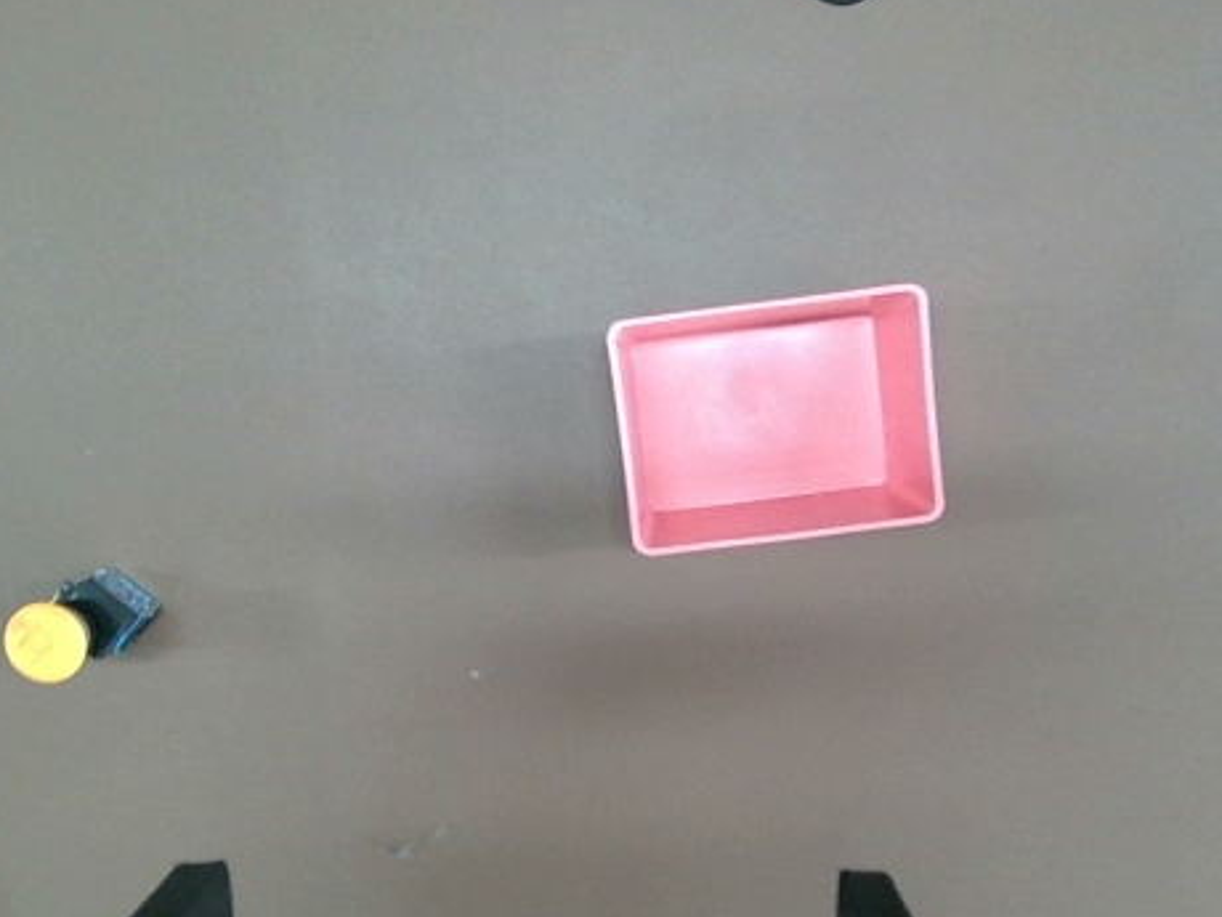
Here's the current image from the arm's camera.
Q1. width of the yellow button? Measure in millimetres.
A1. Somewhere near 41 millimeters.

Q2. How far is the yellow button at (49, 639) from the pink bin at (774, 418)? Measure in millimetres.
A2. Around 370 millimeters.

Q3. depth from camera for the pink bin
Measure in millimetres.
A3. Roughly 535 millimeters from the viewpoint.

